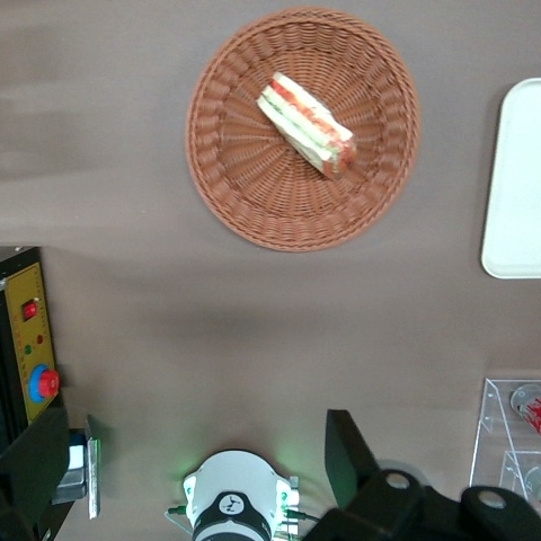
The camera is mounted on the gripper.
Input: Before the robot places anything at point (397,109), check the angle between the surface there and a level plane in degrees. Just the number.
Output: 54
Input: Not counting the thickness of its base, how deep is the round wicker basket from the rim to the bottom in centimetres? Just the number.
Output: 4.6
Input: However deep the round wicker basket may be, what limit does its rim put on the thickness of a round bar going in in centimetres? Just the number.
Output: 27.9
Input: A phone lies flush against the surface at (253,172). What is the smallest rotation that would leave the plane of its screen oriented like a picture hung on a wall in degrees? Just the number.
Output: 84
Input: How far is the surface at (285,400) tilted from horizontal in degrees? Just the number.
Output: 0
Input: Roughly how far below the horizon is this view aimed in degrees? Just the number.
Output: 74
